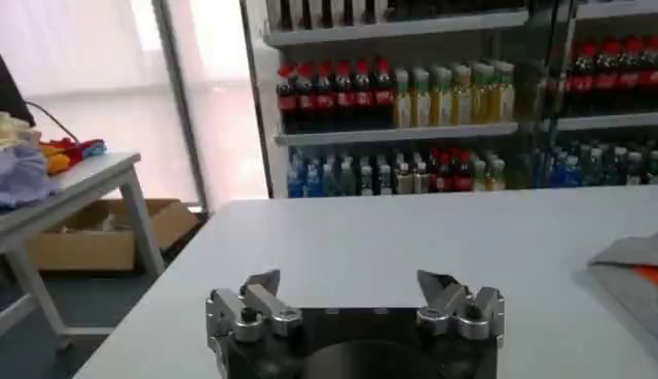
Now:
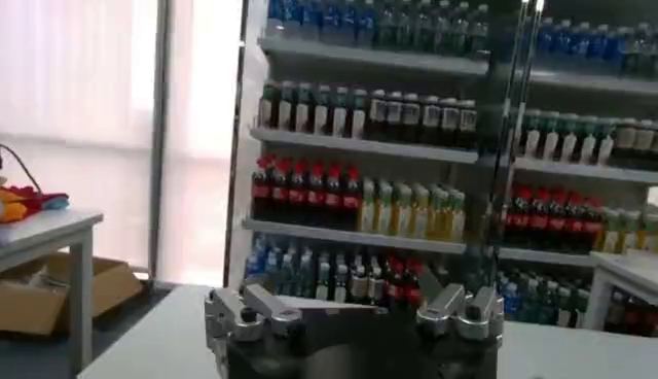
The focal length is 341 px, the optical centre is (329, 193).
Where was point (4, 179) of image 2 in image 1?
[39, 134]
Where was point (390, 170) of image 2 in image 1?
[423, 53]
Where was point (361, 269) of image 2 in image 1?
[404, 166]
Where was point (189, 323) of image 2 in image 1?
[241, 236]
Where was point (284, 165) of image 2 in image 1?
[307, 70]
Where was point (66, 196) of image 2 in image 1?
[102, 141]
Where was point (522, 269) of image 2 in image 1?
[584, 140]
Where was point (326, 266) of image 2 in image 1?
[367, 169]
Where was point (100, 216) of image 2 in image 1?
[137, 156]
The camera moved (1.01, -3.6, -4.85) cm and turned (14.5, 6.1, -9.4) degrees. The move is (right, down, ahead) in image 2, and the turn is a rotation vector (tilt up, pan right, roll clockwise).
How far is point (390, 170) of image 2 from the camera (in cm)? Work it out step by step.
Same point in image 1: (423, 53)
Lens distortion: small
Corrected for the turn = (423, 53) rotated by (-14.5, -6.1, 9.4) degrees = (393, 161)
Disparity in y = 161 − 170 = -9 px, too small to triangulate
Depth by eye ≈ 165.7 cm
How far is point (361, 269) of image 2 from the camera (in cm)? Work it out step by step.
Same point in image 1: (404, 166)
Lens distortion: small
Corrected for the turn = (404, 166) rotated by (-14.5, -6.1, 9.4) degrees = (364, 262)
Disparity in y = 262 − 269 = -7 px, too small to triangulate
Depth by eye ≈ 137.0 cm
